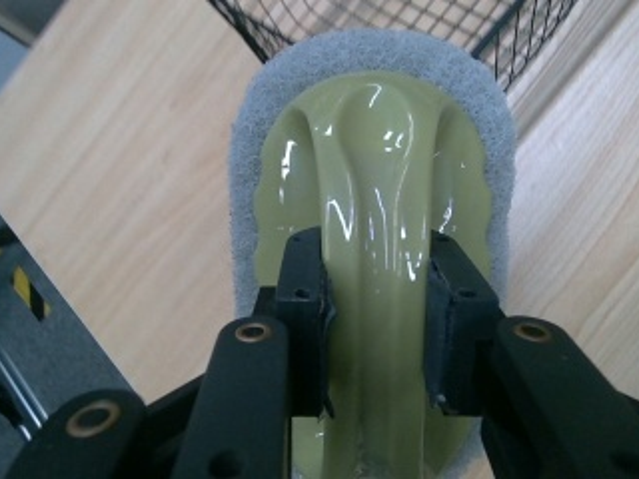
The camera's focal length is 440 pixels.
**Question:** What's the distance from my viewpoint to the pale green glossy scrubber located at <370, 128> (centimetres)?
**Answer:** 8.8cm.

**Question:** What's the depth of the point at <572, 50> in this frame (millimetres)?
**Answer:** 237mm.

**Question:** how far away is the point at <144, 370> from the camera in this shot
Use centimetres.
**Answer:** 28.7cm.

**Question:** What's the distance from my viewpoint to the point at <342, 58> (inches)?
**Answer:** 4.1in.

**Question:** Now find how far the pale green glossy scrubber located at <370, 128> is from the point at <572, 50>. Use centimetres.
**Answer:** 21.4cm.

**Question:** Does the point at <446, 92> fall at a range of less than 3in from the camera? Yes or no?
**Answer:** No.

